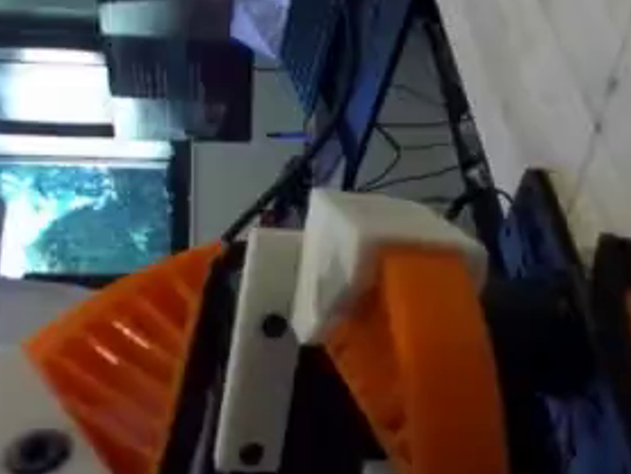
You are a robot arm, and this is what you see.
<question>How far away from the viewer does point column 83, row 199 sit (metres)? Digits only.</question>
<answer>3.22</answer>
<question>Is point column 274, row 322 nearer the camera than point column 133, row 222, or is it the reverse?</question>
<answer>point column 274, row 322</answer>
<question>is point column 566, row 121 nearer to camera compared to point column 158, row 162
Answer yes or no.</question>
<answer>yes</answer>
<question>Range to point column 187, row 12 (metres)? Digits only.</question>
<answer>1.81</answer>
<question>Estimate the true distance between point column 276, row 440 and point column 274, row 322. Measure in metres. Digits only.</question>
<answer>0.04</answer>
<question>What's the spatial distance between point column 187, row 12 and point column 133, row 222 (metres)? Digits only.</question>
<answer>1.51</answer>
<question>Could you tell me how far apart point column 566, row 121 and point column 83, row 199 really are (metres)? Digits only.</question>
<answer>2.94</answer>
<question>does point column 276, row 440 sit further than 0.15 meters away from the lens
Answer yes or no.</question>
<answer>yes</answer>
